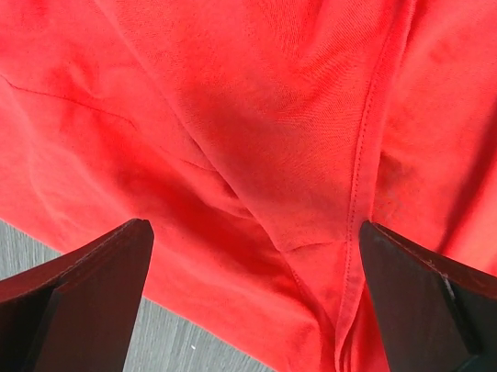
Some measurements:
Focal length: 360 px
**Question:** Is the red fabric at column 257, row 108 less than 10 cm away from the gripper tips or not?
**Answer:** Yes

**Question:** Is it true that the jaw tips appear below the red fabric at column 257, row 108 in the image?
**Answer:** Yes

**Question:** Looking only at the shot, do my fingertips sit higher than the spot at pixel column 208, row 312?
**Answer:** Yes

